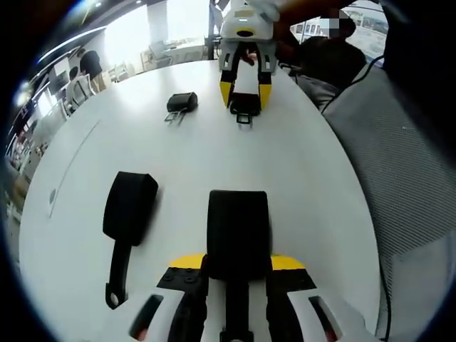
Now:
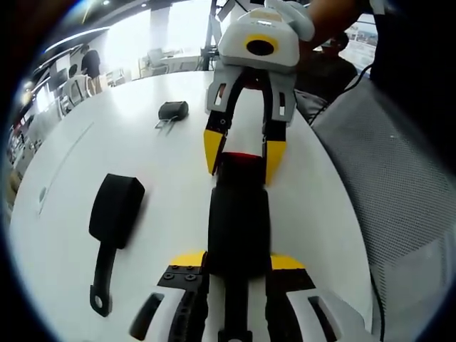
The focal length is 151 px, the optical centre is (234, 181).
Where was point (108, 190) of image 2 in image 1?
[120, 188]
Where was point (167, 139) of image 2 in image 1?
[178, 132]
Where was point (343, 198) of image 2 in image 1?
[355, 189]
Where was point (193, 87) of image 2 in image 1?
[200, 77]
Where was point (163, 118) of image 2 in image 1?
[172, 111]
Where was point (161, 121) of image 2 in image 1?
[170, 114]
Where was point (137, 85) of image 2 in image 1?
[141, 78]
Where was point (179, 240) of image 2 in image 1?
[194, 234]
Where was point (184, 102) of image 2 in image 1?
[193, 94]
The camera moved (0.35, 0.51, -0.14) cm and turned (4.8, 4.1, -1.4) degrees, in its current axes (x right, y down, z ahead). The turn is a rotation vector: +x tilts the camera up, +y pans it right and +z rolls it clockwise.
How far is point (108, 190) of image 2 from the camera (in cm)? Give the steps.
Match in image 1: (120, 188)
Lens distortion: too large to triangulate
Estimated depth ≈ 11.2 cm
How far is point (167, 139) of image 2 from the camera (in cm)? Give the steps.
Match in image 1: (178, 132)
Lens distortion: too large to triangulate
Estimated depth ≈ 20.5 cm
